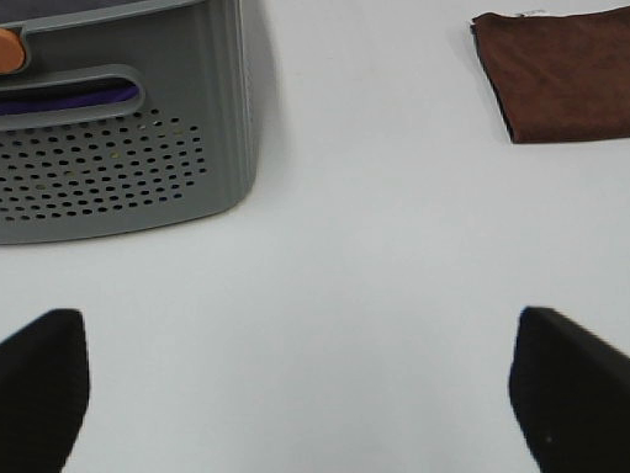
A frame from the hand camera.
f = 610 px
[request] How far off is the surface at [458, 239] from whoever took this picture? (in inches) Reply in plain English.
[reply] Looking through the camera, the surface at [458, 239] is about 16.8 in away.
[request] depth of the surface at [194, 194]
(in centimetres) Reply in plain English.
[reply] The surface at [194, 194] is at a depth of 40.8 cm.
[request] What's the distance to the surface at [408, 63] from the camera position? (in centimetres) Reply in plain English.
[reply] Relative to the camera, the surface at [408, 63] sits at a depth of 54.0 cm.
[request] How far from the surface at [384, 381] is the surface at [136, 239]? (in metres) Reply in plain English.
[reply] distance from the surface at [136, 239] to the surface at [384, 381] is roughly 0.196 m
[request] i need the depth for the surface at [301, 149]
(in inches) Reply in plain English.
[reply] The distance between the lens and the surface at [301, 149] is 18.9 in.
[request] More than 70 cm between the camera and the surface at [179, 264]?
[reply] No.
